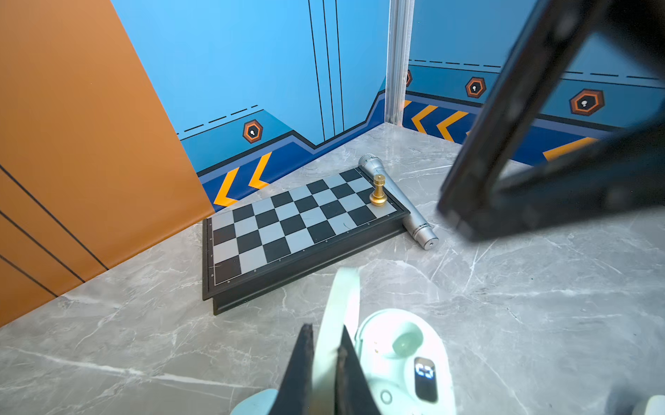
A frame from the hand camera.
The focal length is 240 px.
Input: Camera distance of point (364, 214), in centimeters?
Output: The depth is 38.3 centimeters.
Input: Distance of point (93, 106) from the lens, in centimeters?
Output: Roughly 31.9 centimeters from the viewpoint.
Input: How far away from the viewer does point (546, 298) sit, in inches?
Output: The depth is 11.9 inches.
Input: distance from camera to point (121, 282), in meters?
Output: 0.370 meters.
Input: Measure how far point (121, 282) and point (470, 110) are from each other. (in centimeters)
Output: Estimated: 80.4 centimeters.
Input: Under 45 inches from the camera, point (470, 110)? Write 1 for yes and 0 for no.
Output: 1
